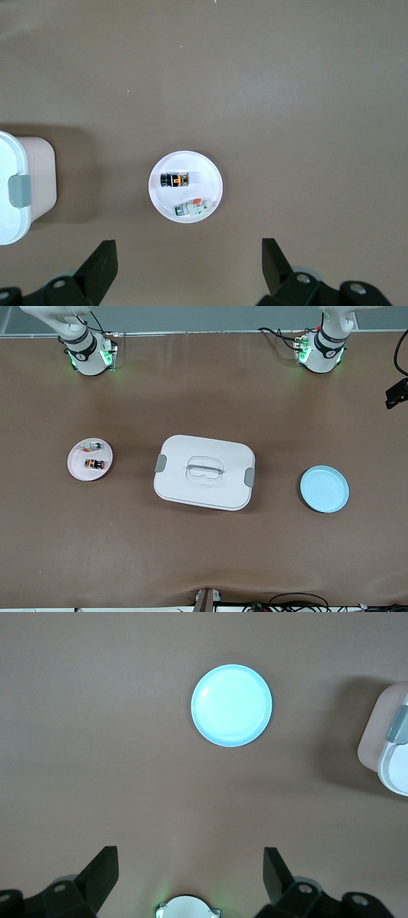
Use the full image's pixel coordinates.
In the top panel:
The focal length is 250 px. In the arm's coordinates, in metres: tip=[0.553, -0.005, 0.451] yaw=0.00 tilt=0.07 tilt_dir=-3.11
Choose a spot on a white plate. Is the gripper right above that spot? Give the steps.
White plate: pixel (210, 171)
Spot straight below the gripper: (211, 156)
Gap right in the image ≈ -0.003 m
Gap up in the image ≈ -0.038 m
Image right, in the arm's axes = (cos(yaw), sin(yaw)) = (cos(0.00), sin(0.00)) = (1.000, 0.000)
Image up, in the arm's axes = (-sin(yaw), cos(yaw)) = (0.000, 1.000)
Move = gap right × image right + gap up × image up = -0.003 × (1.000, 0.000) + (-0.038) × (0.000, 1.000) = (-0.003, -0.038) m
Goal = tip + move = (0.553, -0.005) + (-0.003, -0.038) = (0.550, -0.043) m
Distance to move = √((-0.003)² + (-0.038)²) = 0.038 m
Lined up (within 0.02 m)? 0.038 ≥ 0.02, so no
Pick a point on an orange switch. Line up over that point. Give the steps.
Orange switch: pixel (175, 179)
Spot straight below the gripper: (211, 156)
Gap right in the image ≈ -0.084 m
Gap up in the image ≈ -0.050 m
Image right, in the arm's axes = (cos(yaw), sin(yaw)) = (cos(0.00), sin(0.00)) = (1.000, 0.000)
Image up, in the arm's axes = (-sin(yaw), cos(yaw)) = (0.000, 1.000)
Move = gap right × image right + gap up × image up = -0.084 × (1.000, 0.000) + (-0.050) × (0.000, 1.000) = (-0.084, -0.050) m
Goal = tip + move = (0.553, -0.005) + (-0.084, -0.050) = (0.469, -0.055) m
Distance to move = √((-0.084)² + (-0.050)²) = 0.098 m
Lined up to begin with (within 0.02 m)? 0.098 ≥ 0.02, so no
